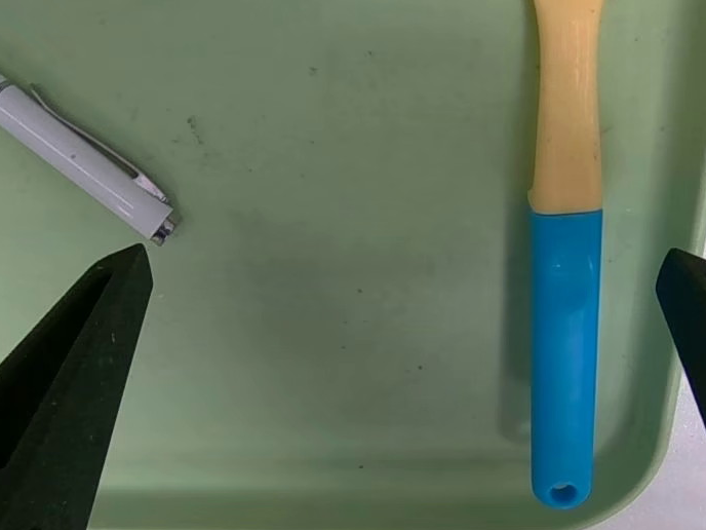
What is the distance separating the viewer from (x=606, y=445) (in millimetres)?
179

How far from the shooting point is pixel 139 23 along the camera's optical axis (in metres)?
0.144

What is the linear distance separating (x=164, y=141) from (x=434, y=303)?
0.244 feet

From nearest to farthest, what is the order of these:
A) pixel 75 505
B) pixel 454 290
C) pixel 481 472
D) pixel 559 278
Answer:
1. pixel 75 505
2. pixel 559 278
3. pixel 454 290
4. pixel 481 472

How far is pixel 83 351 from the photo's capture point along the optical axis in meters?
0.095

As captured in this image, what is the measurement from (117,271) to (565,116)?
0.091 metres

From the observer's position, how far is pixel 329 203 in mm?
157

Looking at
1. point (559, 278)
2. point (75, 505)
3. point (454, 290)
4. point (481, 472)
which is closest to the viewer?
point (75, 505)

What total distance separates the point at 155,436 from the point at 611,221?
0.135 m

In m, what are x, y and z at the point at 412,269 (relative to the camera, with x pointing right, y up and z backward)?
(0.014, -0.001, -0.162)

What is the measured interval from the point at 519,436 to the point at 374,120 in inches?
3.68

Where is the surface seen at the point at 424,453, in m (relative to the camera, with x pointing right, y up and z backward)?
(0.020, -0.053, -0.185)

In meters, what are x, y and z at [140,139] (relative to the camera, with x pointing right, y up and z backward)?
(-0.049, 0.029, -0.154)

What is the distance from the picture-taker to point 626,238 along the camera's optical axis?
155 millimetres

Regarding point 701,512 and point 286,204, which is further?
point 701,512

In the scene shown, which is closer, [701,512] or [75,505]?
[75,505]

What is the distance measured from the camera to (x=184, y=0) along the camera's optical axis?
14.1cm

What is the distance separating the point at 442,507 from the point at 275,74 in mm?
128

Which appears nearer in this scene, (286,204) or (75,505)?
(75,505)

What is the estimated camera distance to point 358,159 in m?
0.152

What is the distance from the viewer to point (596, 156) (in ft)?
0.452

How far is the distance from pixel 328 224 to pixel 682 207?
80 mm

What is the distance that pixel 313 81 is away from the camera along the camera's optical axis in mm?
146
